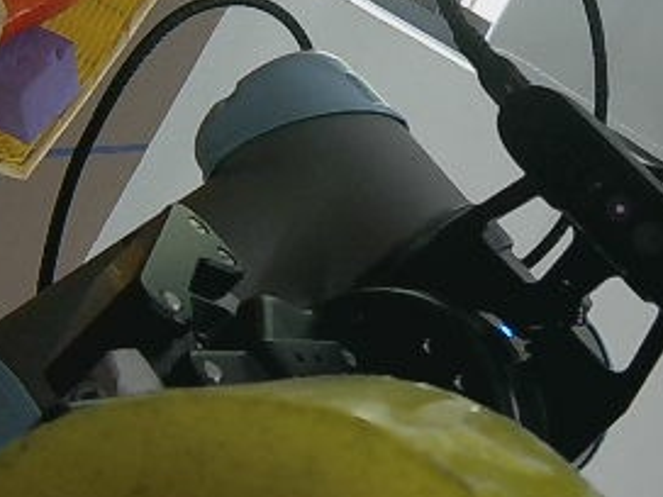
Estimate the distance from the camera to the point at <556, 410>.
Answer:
31.6 centimetres
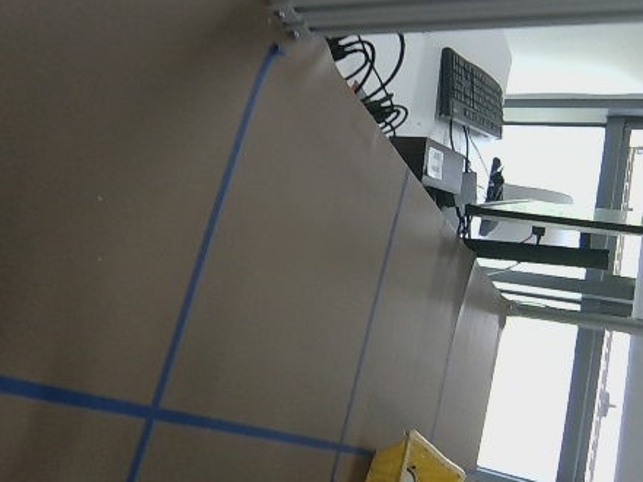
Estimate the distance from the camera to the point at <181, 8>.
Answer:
50.6 centimetres
